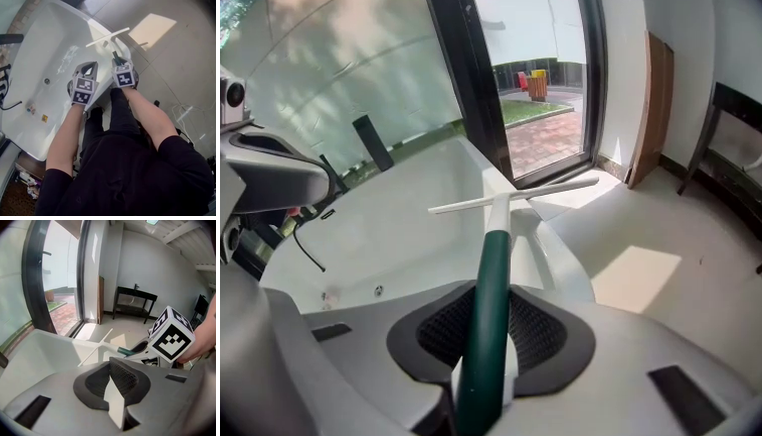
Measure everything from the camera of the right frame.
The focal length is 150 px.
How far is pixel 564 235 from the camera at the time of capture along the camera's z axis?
778 mm

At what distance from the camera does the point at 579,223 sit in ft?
2.615

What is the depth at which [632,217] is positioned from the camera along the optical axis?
0.711 meters

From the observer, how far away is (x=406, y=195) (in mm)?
567

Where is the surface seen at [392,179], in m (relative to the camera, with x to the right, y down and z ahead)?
(-0.389, -0.147, 0.532)

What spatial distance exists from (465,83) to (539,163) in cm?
71.2

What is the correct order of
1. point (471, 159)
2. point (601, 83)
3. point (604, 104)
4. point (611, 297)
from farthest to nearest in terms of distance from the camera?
point (604, 104) > point (601, 83) > point (611, 297) > point (471, 159)

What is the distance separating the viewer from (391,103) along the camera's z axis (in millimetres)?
483

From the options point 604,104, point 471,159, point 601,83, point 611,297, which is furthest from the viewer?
point 604,104

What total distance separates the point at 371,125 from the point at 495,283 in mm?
663

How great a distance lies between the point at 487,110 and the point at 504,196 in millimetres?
647

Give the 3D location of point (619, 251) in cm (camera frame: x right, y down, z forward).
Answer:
(66.8, 18.2, 63.8)

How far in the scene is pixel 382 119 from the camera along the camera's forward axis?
0.510 metres

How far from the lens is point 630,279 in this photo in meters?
0.542

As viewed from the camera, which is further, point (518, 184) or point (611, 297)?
point (518, 184)

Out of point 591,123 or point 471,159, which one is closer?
point 471,159

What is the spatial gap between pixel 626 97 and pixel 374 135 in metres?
1.310

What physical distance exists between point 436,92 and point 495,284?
29.85 inches

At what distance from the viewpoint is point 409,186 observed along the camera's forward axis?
0.558 meters

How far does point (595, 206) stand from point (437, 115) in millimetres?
1018

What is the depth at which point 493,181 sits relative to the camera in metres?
0.325

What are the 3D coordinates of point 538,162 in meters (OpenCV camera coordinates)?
(0.338, -0.400, 1.014)

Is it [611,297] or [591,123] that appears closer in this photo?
[611,297]
